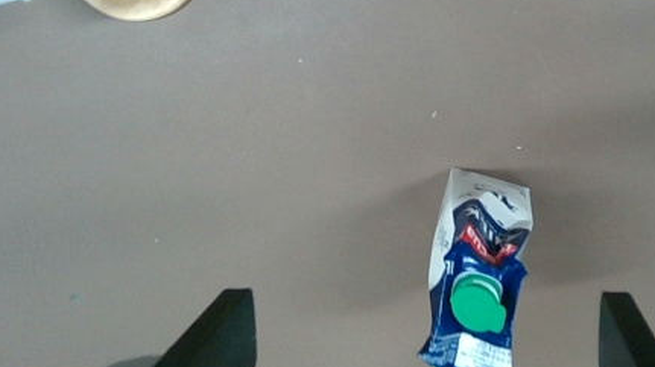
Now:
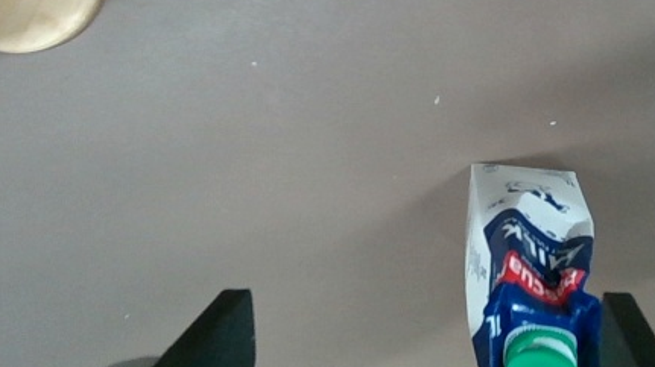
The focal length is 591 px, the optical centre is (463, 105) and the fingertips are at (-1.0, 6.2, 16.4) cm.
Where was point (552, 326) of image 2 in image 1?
[488, 275]
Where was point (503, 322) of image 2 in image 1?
[456, 267]
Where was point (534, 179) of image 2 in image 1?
[496, 185]
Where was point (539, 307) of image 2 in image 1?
[482, 262]
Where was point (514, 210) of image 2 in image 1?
[477, 200]
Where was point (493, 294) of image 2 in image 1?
[452, 248]
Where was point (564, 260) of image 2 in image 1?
[505, 240]
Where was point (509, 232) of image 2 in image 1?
[470, 213]
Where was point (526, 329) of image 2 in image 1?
[470, 274]
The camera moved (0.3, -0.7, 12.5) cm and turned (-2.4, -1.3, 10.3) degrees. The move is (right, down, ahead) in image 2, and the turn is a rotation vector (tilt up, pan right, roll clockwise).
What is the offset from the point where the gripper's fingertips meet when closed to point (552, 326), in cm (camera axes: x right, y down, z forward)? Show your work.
In image 1: (488, 275)
Lens distortion: small
Without the rotation = (488, 275) rotated by (2.4, 1.3, -10.3) degrees = (529, 241)
Parallax in y = 241 − 326 = -85 px
Pixels from centre = 241 − 105 = 136 px
Depth = (focal length × move down − pixels from centre × move ahead) ÷ parallax = (591 × (-0.7) − 136 × 12.5) ÷ (-85) = (-413.7 − 1700) ÷ (-85) = -2113.7 ÷ (-85) = 24.9 cm
Right of the camera = (x − centre x) × depth ÷ focal length = (552 − 463) × 24.9 ÷ 591 = 3.7 cm
Down from the camera = (y − centre y) × depth ÷ focal length = (326 − 105) × 24.9 ÷ 591 = 9.3 cm
From the fingertips = (right, down, depth) − fingertips = (3.7, 9.3, 24.9) − (-1.0, 6.2, 16.4) = (4.7, 3.1, 8.5) cm
Is that point where the fingertips would close? no
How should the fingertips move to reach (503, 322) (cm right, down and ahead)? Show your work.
In image 1: (456, 267)
Lens distortion: small
Without the rotation = (456, 267) rotated by (2.4, 1.3, -10.3) degrees = (496, 238)
Parallax in y = 238 − 322 = -84 px
Pixels from centre = 238 − 105 = 133 px
Depth = (focal length × move down − pixels from centre × move ahead) ÷ parallax = (591 × (-0.7) − 133 × 12.5) ÷ (-84) = (-413.7 − 1662.5) ÷ (-84) = -2076.2 ÷ (-84) = 24.7 cm
Right of the camera = (x − centre x) × depth ÷ focal length = (503 − 463) × 24.7 ÷ 591 = 1.7 cm
Down from the camera = (y − centre y) × depth ÷ focal length = (322 − 105) × 24.7 ÷ 591 = 9.1 cm
From the fingertips = (right, down, depth) − fingertips = (1.7, 9.1, 24.7) − (-1.0, 6.2, 16.4) = (2.7, 2.9, 8.3) cm
Is that point where the fingertips would close? no
